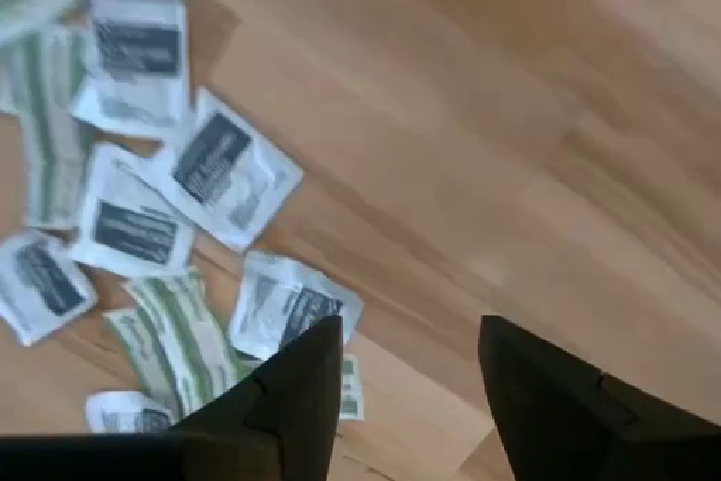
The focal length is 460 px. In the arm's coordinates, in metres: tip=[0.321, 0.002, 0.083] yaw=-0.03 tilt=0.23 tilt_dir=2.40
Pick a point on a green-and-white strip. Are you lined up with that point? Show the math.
Green-and-white strip: at (50, 64)
Going straight down, the gripper lands at: (434, 254)
Offset right in the image ~ -0.165 m
Offset up in the image ~ 0.079 m
Image right, in the arm's axes = (cos(yaw), sin(yaw)) = (cos(-0.03), sin(-0.03)) = (1.000, -0.030)
Image up, in the arm's axes = (-sin(yaw), cos(yaw)) = (0.030, 1.000)
Move = offset right * image right + offset up * image up = -0.165 * (1.000, -0.030) + 0.079 * (0.030, 1.000) = (-0.163, 0.084) m
Target = tip + move = (0.321, 0.002) + (-0.163, 0.084) = (0.158, 0.086) m
Distance to move = sqrt((-0.163)**2 + 0.084**2) = 0.183 m
Lined up (within 0.02 m)? 0.183 >= 0.02, so no
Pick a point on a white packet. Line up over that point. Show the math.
White packet: at (34, 287)
Going straight down, the gripper lands at: (434, 254)
Offset right in the image ~ -0.190 m
Offset up in the image ~ -0.021 m
Image right, in the arm's axes = (cos(yaw), sin(yaw)) = (cos(-0.03), sin(-0.03)) = (1.000, -0.030)
Image up, in the arm's axes = (-sin(yaw), cos(yaw)) = (0.030, 1.000)
Move = offset right * image right + offset up * image up = -0.190 * (1.000, -0.030) + (-0.021) * (0.030, 1.000) = (-0.191, -0.015) m
Target = tip + move = (0.321, 0.002) + (-0.191, -0.015) = (0.130, -0.013) m
Distance to move = sqrt((-0.191)**2 + (-0.015)**2) = 0.192 m
Lined up before moving (within 0.02 m)? 0.192 >= 0.02, so no
